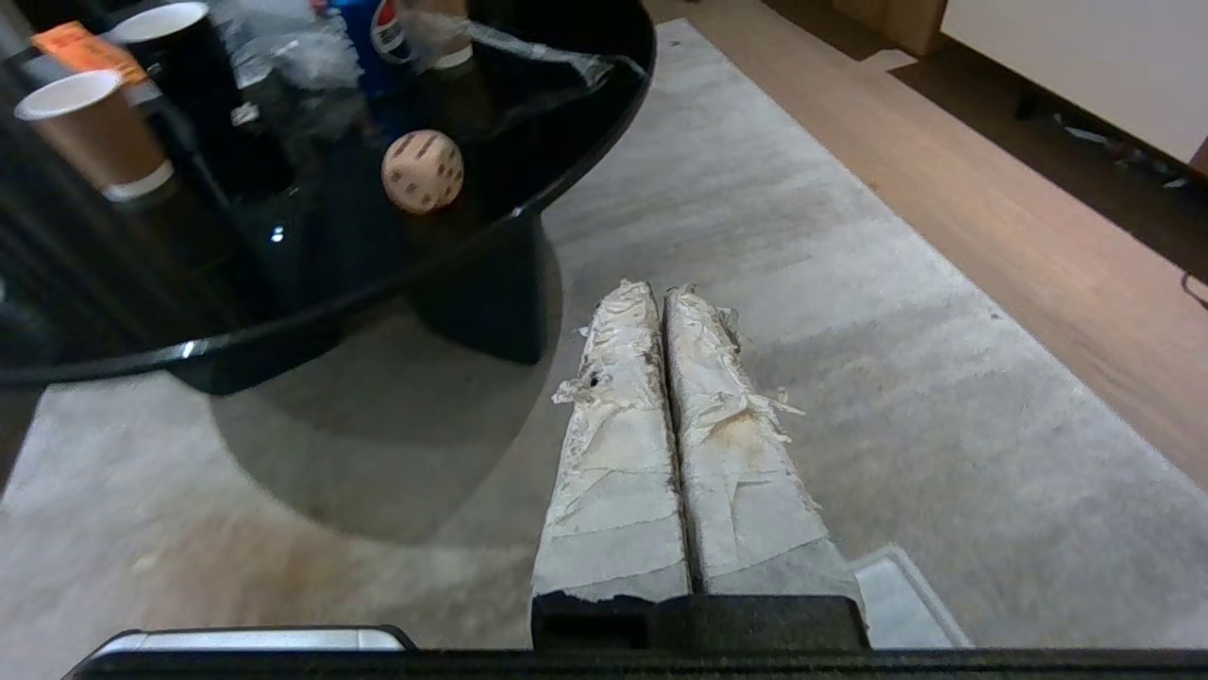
- Interpolating halfway from the beige die at column 421, row 163 toward the paper cup at column 77, row 111, is the new point to the right or left of where you started?
- left
- A card covers exactly one half of the image, right or left. Which half must it be if the beige die at column 421, row 163 is showing?
- right
- If the blue can at column 375, row 31 and the paper cup at column 77, row 111 were packed into a tray keeping their left-to-right order from the photo, which end would the paper cup at column 77, row 111 go in, left or right?
- left
- Which vertical edge of the picture, right or left, is furthest from the blue can at column 375, row 31?
- right
